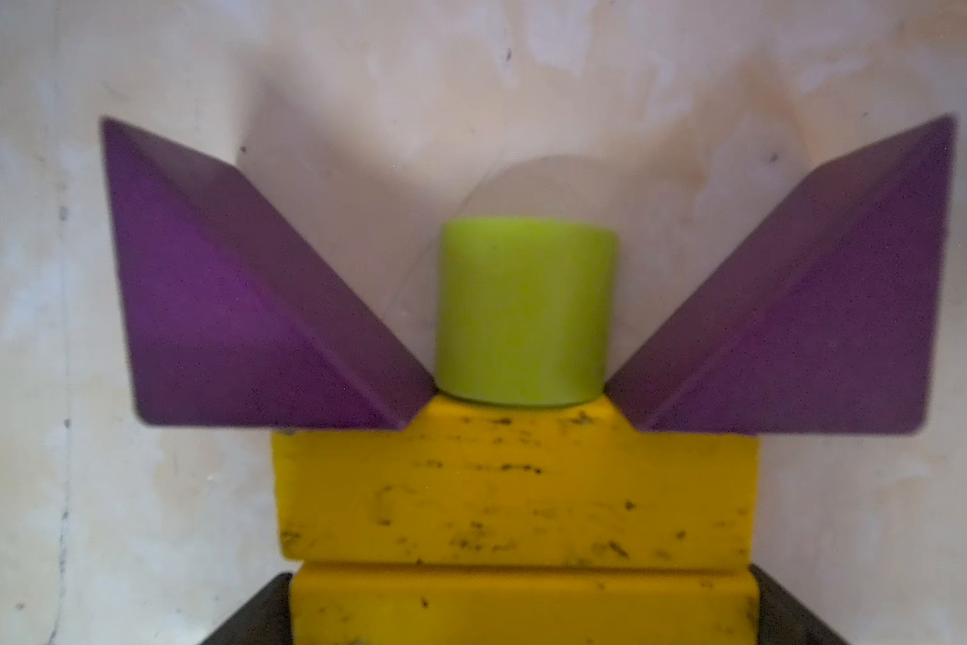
A scan reads the image's pixels row by row starting from the top. Which does it reach first, the yellow block @ column 419, row 642 or the lime cylinder @ column 526, row 272?
the lime cylinder
If y coordinates were measured upward from the bottom edge of the photo, which of the purple block @ column 797, row 344 or the yellow block @ column 419, row 642 would have the larger y?
the purple block
Which side should I shove the purple block @ column 797, row 344 from, left or right, so it slides out of the frame across the closer side edge?
left
If this image were shown on a transparent display and viewed from its back, is the lime cylinder @ column 526, row 272 to the left or right of the purple block @ column 797, row 344?
right
